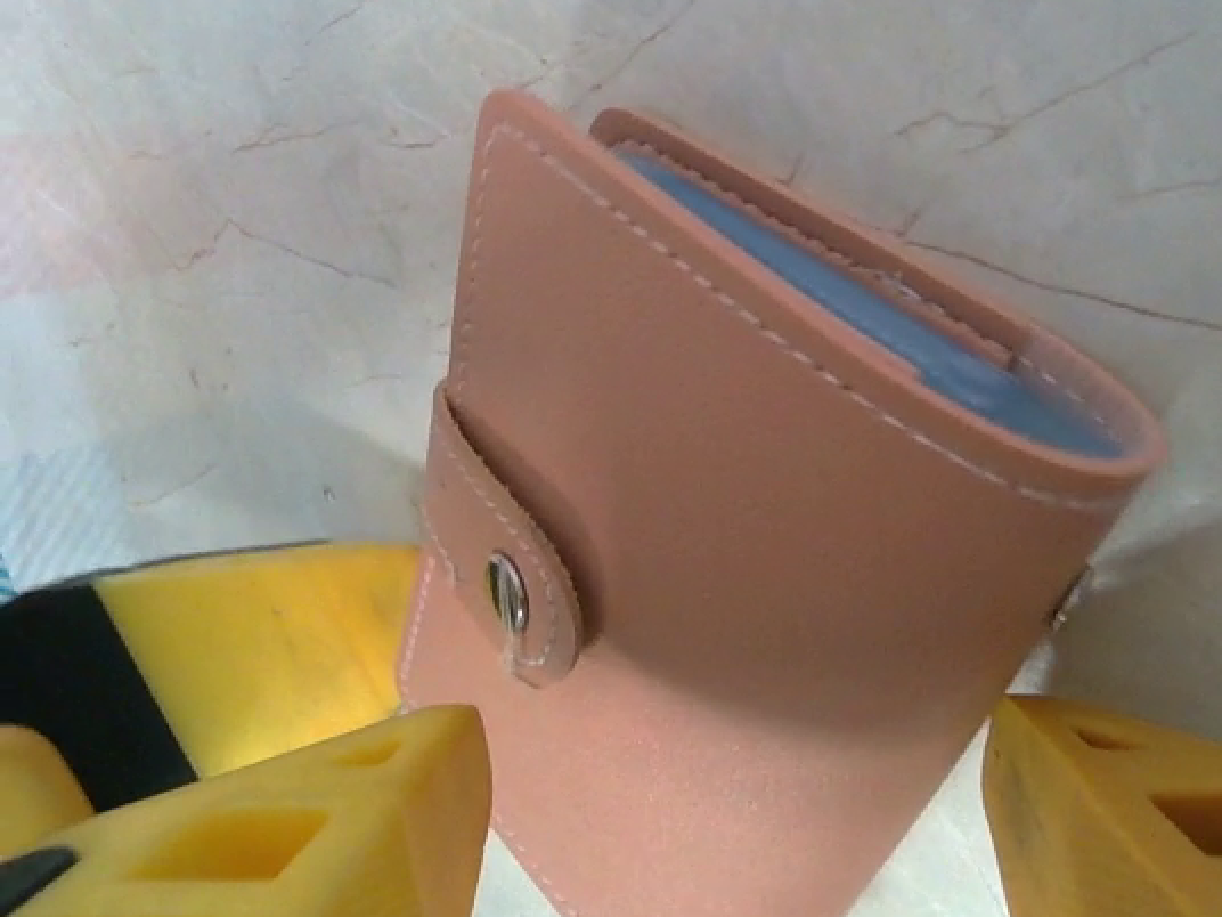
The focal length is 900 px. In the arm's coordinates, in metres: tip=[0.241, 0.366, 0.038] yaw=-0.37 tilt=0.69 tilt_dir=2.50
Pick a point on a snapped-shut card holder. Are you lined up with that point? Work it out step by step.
Snapped-shut card holder: at (753, 546)
Where the gripper would land if it went straight down: (745, 739)
Error right in the image ≈ 0.003 m
Error up in the image ≈ 0.024 m
Image right, in the arm's axes = (cos(yaw), sin(yaw)) = (cos(-0.37), sin(-0.37)) = (0.932, -0.362)
Image up, in the arm's axes = (-sin(yaw), cos(yaw)) = (0.362, 0.932)
Move = error right × image right + error up × image up = 0.003 × (0.932, -0.362) + 0.024 × (0.362, 0.932) = (0.011, 0.021) m
Goal = tip + move = (0.241, 0.366) + (0.011, 0.021) = (0.252, 0.387) m
Distance to move = √(0.011² + 0.021²) = 0.024 m
Lined up (within 0.02 m)? 0.024 ≥ 0.02, so no
